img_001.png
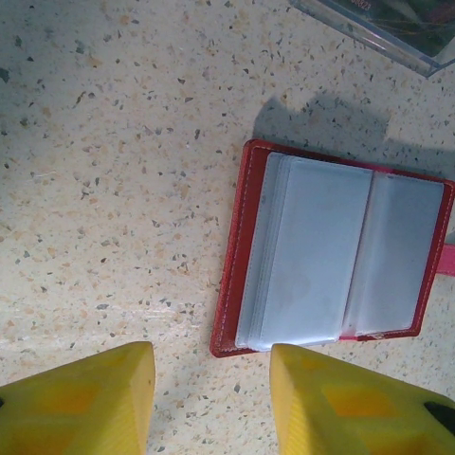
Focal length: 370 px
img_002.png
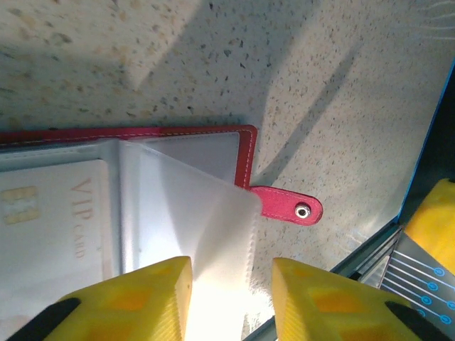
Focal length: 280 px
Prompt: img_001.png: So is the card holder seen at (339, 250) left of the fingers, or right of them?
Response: Right.

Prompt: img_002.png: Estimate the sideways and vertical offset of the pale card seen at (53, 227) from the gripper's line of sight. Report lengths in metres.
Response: 0.058m left; 0.015m up.

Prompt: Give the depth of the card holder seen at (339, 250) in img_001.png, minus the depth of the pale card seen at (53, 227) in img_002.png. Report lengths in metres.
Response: 0.099m.

